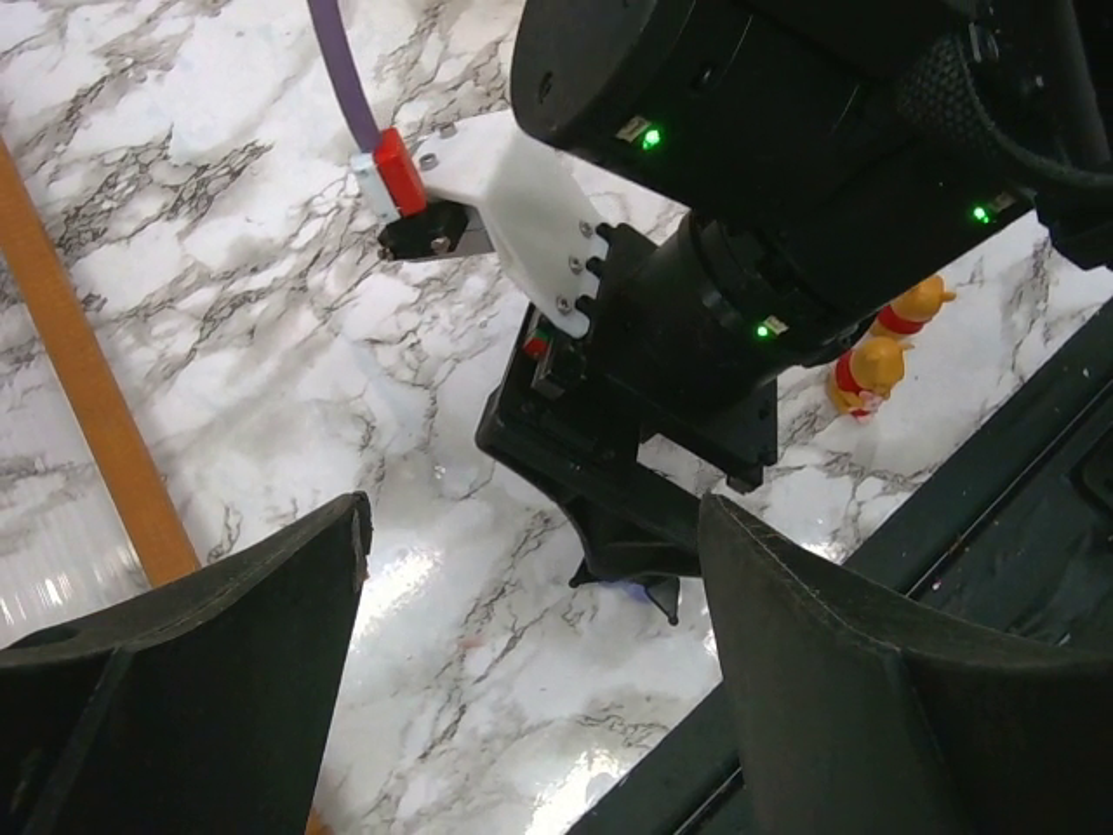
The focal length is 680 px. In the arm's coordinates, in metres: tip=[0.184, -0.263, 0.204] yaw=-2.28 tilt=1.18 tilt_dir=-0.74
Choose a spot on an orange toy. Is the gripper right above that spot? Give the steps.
Orange toy: pixel (866, 373)
Where the gripper would land: (522, 581)
Error right in the image ≈ 0.165 m
Error up in the image ≈ 0.096 m
Image right, in the arm's axes = (cos(yaw), sin(yaw)) = (cos(-2.28), sin(-2.28)) = (-0.651, -0.759)
Image up, in the arm's axes = (-sin(yaw), cos(yaw)) = (0.759, -0.651)
Move = error right × image right + error up × image up = 0.165 × (-0.651, -0.759) + 0.096 × (0.759, -0.651) = (-0.035, -0.188) m
Goal = tip + move = (0.184, -0.263) + (-0.035, -0.188) = (0.149, -0.451) m
Distance to move = √((-0.035)² + (-0.188)²) = 0.191 m
Lined up (within 0.02 m)? 0.191 ≥ 0.02, so no
